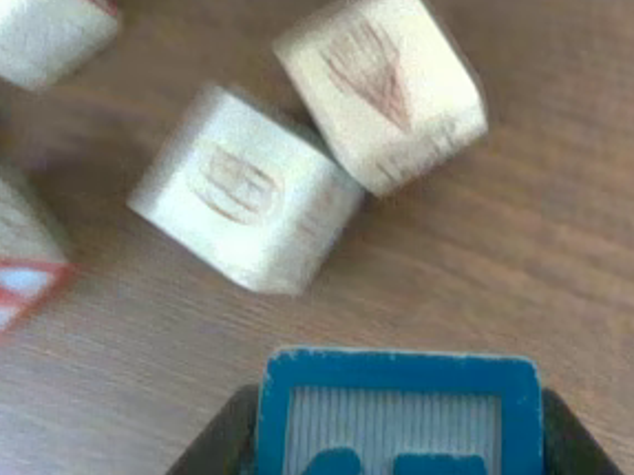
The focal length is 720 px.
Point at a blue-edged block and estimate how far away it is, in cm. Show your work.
Location: (396, 431)
Edges: (257, 456), (540, 456)
Span in pixels = 540 - 257 = 283 px
True span ≈ 3.0 cm
Depth = focal length · true span / span in pixels = 720 · 3.0 / 283 = 7.6 cm
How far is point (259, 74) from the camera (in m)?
0.180
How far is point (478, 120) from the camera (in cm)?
15.0
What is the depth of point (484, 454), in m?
0.076
